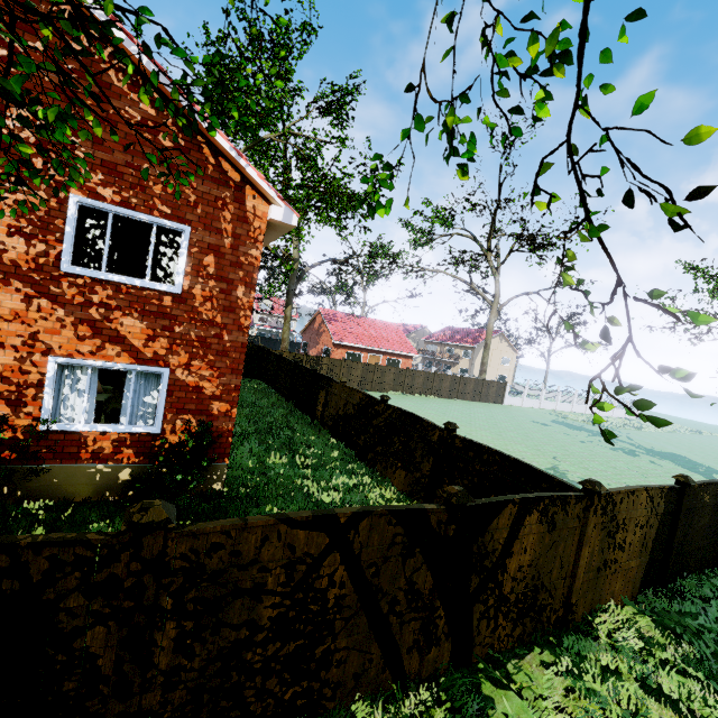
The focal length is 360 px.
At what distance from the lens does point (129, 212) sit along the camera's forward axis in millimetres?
6965

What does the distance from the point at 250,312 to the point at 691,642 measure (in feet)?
34.1

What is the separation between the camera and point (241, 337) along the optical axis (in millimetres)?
8250

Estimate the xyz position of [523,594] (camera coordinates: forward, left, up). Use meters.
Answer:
(5.35, -2.45, -3.50)

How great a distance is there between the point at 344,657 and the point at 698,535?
29.7 feet

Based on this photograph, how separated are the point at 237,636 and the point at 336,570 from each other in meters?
1.06

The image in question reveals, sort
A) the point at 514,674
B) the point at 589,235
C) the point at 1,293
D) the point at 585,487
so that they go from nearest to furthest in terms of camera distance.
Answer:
the point at 589,235, the point at 514,674, the point at 585,487, the point at 1,293

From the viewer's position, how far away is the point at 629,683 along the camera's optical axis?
5148 mm

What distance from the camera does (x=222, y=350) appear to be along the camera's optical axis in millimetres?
8102

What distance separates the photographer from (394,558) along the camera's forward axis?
4121 millimetres

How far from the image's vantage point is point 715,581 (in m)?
8.38

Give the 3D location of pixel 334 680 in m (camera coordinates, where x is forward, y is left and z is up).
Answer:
(3.95, 0.27, -3.54)

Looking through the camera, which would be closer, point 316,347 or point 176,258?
point 176,258

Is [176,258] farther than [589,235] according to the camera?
Yes

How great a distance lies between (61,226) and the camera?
655 cm

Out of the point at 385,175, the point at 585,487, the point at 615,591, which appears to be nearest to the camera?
the point at 385,175

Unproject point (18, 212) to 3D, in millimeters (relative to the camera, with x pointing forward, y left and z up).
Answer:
(6262, 5939, 2554)

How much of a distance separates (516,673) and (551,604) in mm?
1342

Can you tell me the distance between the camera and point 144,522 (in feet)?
9.11

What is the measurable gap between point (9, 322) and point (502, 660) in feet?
31.7

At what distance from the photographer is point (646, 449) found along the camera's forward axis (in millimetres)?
26031

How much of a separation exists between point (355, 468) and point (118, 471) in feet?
21.6

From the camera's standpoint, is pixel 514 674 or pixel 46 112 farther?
pixel 514 674
